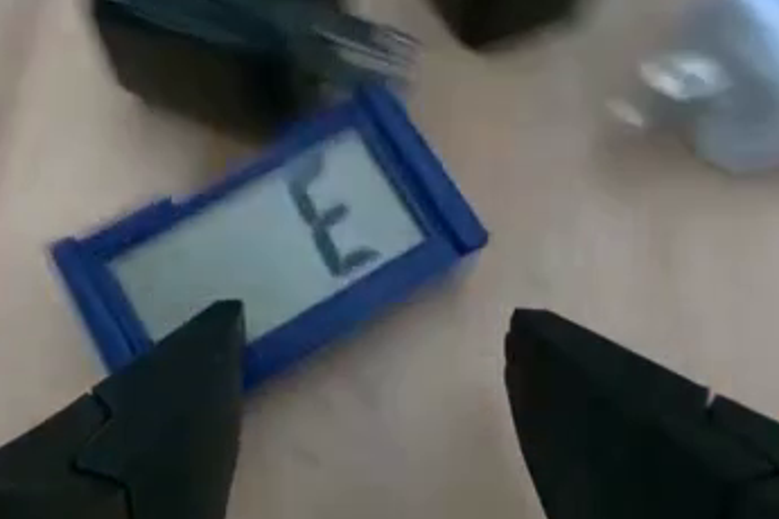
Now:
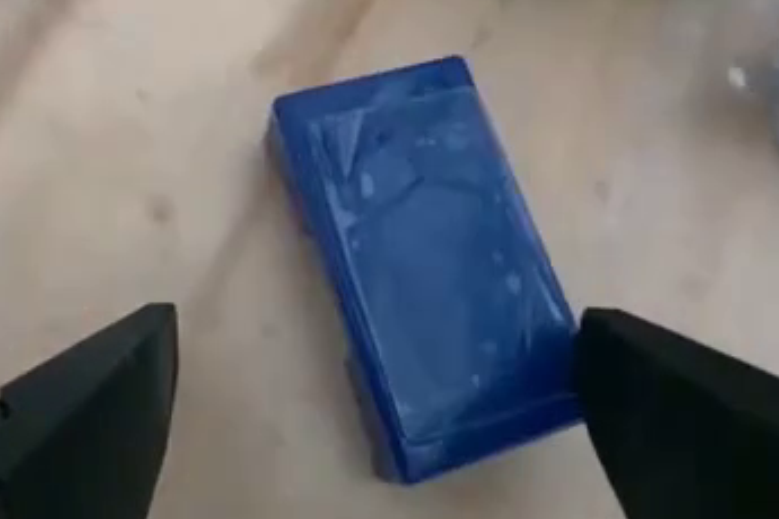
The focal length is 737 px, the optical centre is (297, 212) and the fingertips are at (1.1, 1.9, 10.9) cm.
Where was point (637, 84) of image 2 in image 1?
[542, 146]
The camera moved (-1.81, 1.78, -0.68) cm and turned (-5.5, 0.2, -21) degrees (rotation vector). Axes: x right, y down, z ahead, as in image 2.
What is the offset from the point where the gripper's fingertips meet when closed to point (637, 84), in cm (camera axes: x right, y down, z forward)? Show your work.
Match in image 1: (542, 146)
Lens distortion: small
With the camera's turn undone = (542, 146) rotated by (5.5, -0.2, 21) degrees = (561, 169)
Parallax in y = 169 - 84 = 85 px
Pixels from centre = 169 - 212 = -43 px
Depth = (focal length * move down - pixels from centre * move ahead) / parallax = (737 * 1.78 - (-43) * (-0.68)) / 85 = (1311.86 - 29.24) / 85 = 1282.62 / 85 = 15.1 cm
Right of the camera = (x - centre x) * depth / focal length = (637 - 297) * 15.1 / 737 = 7.0 cm
Down from the camera = (y - centre y) * depth / focal length = (84 - 212) * 15.1 / 737 = -2.6 cm
From the fingertips = (right, down, depth) - fingertips = (7.0, -2.6, 15.1) - (1.1, 1.9, 10.9) = (5.9, -4.5, 4.2) cm
Is that point where the fingertips would close? no
